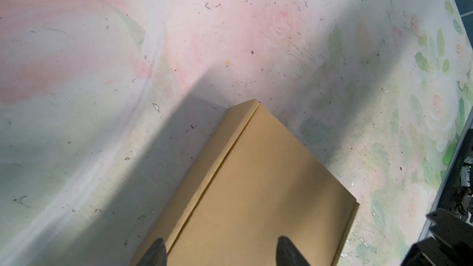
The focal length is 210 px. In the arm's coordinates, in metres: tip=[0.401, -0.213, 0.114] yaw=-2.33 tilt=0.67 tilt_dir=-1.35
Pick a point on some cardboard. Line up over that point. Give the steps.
Cardboard: pixel (257, 191)
Where the gripper would land: (192, 208)
Offset right in the picture ≈ 0.052 m
Offset up in the picture ≈ 0.006 m
Picture right, in the arm's axes = (cos(yaw), sin(yaw)) = (cos(-2.33), sin(-2.33)) = (-0.688, -0.725)
Picture up, in the arm's axes = (-sin(yaw), cos(yaw)) = (0.725, -0.688)
Move = offset right × picture right + offset up × picture up = 0.052 × (-0.688, -0.725) + 0.006 × (0.725, -0.688) = (-0.031, -0.042) m
New position = tip + move = (0.401, -0.213) + (-0.031, -0.042) = (0.370, -0.255) m
Length of the move = √((-0.031)² + (-0.042)²) = 0.052 m
Lined up already (within 0.02 m)? 0.052 ≥ 0.02, so no
